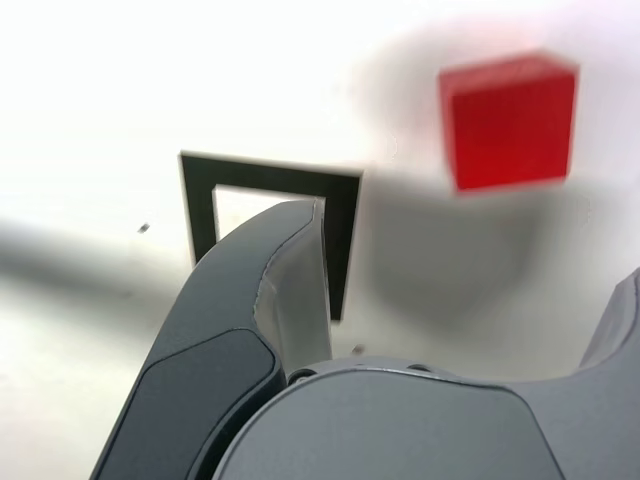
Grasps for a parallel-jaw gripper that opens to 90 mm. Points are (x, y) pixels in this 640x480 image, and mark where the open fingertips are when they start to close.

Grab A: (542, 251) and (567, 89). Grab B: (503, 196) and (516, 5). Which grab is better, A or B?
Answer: B

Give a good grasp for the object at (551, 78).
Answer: [[415, 127], [577, 102]]

